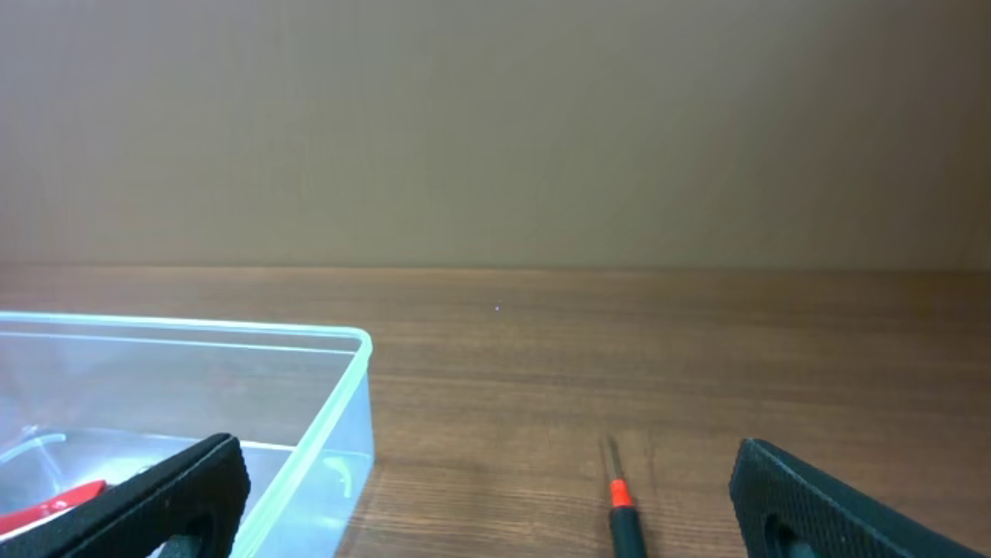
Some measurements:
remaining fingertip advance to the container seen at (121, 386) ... 0.222 m
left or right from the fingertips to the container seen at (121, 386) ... left
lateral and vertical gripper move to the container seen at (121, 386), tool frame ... left 0.270 m / down 0.151 m
